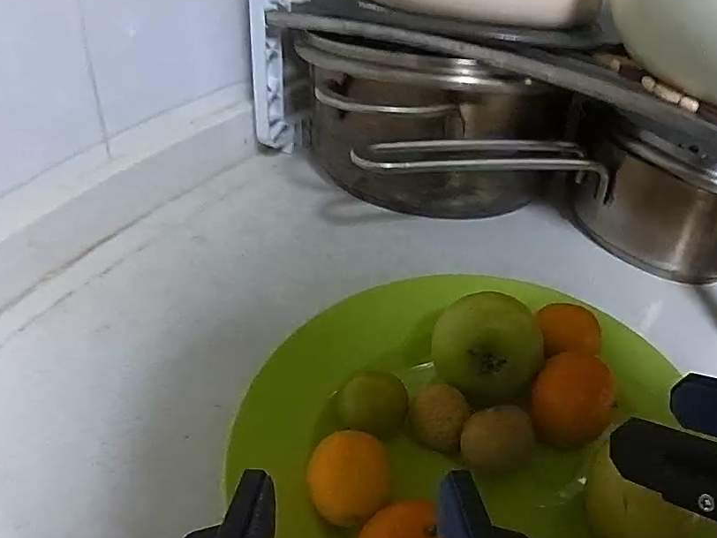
Q1. To move the green apple farther from the frame's centre, would a right or left pan of the camera help?
(a) right
(b) left
A1. b

Q2. If a hook dragged the green apple horizontally until it reached the nearer side edge of the picture, would it move left or right?
(a) left
(b) right
A2. b

